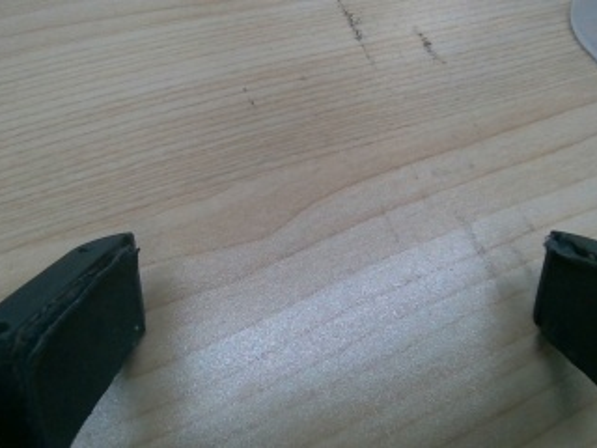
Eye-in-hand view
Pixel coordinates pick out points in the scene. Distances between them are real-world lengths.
**Let me check the distance from pixel <314, 299> to pixel <430, 249>.**
0.033 m

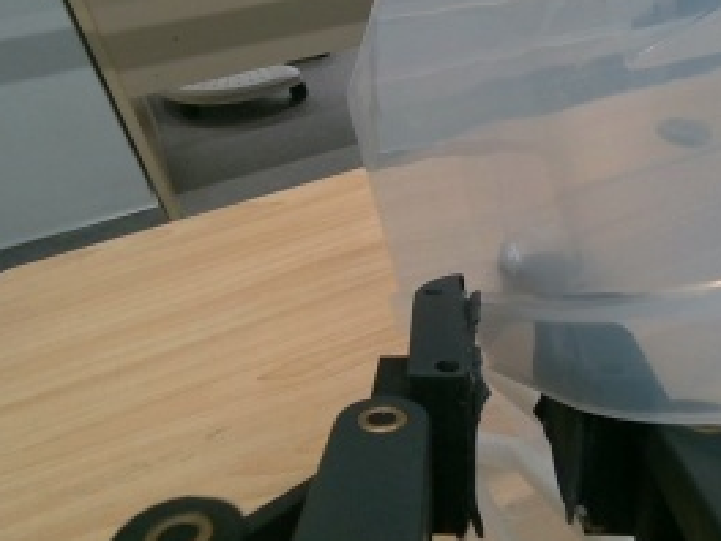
**Let me check the distance from pixel <252, 178> to pixel <435, 411>.**
1.597 m

